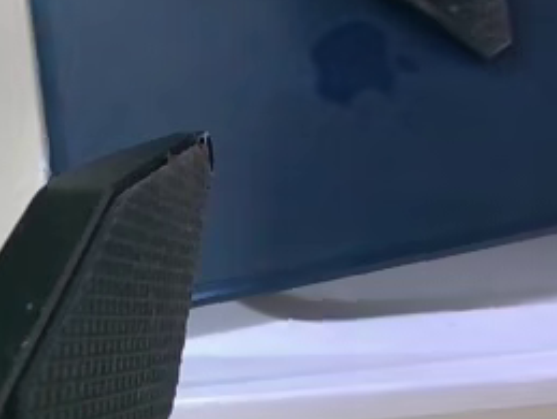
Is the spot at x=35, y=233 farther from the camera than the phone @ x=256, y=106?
Nope.
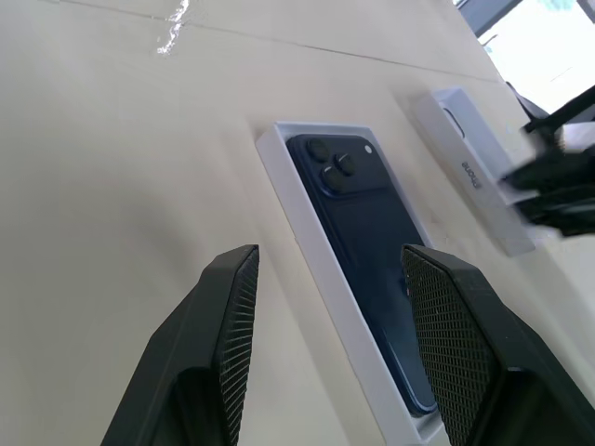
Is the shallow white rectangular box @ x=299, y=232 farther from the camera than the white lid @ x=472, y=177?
Nope.
